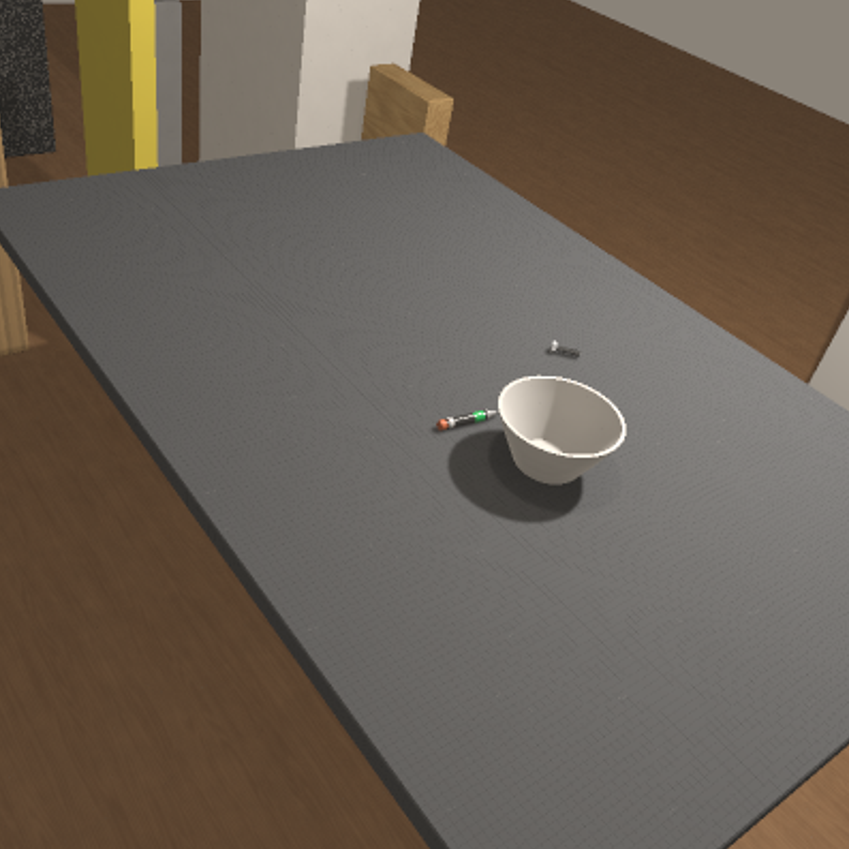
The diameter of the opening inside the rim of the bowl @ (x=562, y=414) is 14.8 centimetres.
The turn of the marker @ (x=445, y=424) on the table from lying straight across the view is 30°.
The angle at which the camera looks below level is 38°.
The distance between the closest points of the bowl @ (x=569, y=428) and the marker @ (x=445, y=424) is 4.3 centimetres.
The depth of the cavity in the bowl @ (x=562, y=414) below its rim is 7.3 centimetres.
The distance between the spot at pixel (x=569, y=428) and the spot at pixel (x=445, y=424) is 16.0 centimetres.
